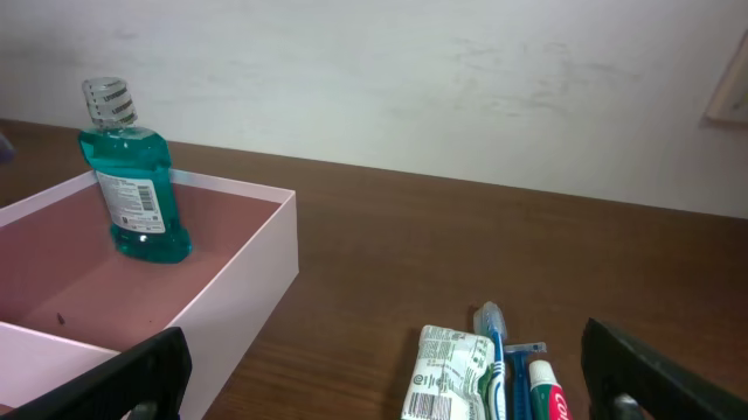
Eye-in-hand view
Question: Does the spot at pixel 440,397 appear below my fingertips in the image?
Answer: yes

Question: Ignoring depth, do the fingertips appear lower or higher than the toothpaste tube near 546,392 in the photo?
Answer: higher

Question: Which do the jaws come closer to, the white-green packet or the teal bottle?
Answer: white-green packet

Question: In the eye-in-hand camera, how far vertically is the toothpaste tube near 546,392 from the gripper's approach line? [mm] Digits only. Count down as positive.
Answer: 149

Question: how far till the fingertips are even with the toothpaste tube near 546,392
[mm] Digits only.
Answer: 110

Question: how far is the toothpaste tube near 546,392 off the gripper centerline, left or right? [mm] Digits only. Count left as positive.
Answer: -119

